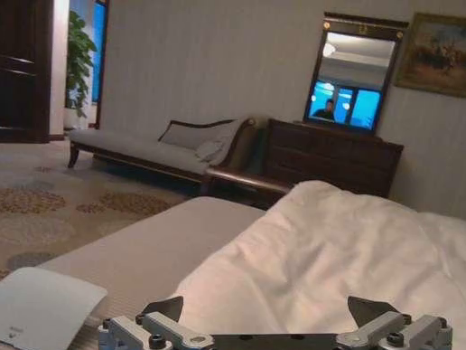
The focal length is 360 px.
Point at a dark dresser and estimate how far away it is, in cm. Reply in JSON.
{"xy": [358, 163], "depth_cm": 302.3}
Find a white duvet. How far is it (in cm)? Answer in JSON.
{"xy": [329, 244], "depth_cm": 83.1}
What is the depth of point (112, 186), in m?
3.208
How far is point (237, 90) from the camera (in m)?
3.661
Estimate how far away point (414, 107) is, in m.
3.264
